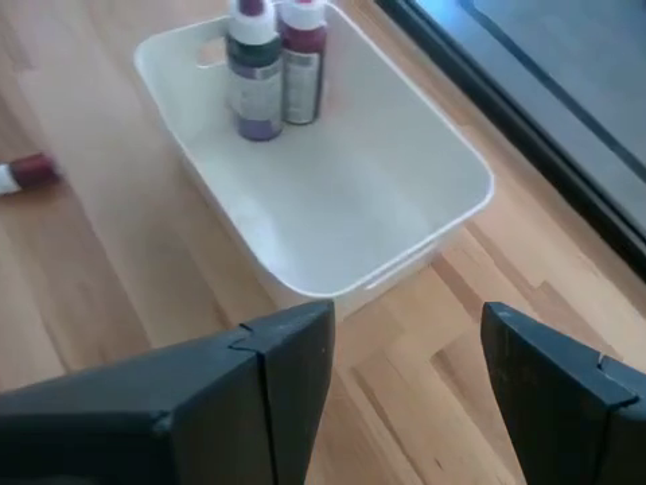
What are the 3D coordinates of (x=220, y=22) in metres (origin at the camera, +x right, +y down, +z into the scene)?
(-0.064, -0.139, 0.282)

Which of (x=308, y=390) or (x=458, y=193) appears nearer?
(x=308, y=390)

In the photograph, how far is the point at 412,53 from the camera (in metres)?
0.409

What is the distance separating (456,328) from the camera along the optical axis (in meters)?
0.282

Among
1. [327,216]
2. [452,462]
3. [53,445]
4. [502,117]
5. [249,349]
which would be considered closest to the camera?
[53,445]

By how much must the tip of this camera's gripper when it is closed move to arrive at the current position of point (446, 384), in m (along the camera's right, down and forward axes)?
(0.054, 0.070, 0.156)

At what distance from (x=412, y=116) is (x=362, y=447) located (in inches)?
8.07

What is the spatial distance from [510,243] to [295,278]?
16.5cm

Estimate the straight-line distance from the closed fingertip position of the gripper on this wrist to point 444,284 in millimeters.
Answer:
199

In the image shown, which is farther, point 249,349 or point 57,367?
point 57,367

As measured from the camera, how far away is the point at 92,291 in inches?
10.85

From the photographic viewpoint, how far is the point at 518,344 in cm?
7.9

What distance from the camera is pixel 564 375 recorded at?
64mm

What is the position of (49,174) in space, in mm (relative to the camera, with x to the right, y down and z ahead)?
(-175, -44, 300)

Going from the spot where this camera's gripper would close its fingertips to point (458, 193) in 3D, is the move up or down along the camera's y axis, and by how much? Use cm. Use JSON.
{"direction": "up", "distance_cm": 5.1}

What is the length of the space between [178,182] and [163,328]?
0.105 meters

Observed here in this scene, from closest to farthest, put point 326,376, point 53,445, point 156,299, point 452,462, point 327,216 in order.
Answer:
1. point 53,445
2. point 326,376
3. point 452,462
4. point 156,299
5. point 327,216

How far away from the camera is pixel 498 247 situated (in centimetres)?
31.4

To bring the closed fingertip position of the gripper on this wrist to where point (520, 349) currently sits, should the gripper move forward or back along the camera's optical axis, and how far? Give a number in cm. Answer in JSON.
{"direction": "back", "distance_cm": 2.8}

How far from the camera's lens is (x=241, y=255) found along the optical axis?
29.5 centimetres

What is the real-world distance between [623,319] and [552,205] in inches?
4.06

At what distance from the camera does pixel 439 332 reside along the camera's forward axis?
28.0 cm

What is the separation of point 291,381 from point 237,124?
290 mm

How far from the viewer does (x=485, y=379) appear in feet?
0.875

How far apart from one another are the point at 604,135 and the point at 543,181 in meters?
1.609

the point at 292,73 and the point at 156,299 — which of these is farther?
the point at 292,73

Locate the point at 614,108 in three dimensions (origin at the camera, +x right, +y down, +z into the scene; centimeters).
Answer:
(121.9, -56.3, 168.0)
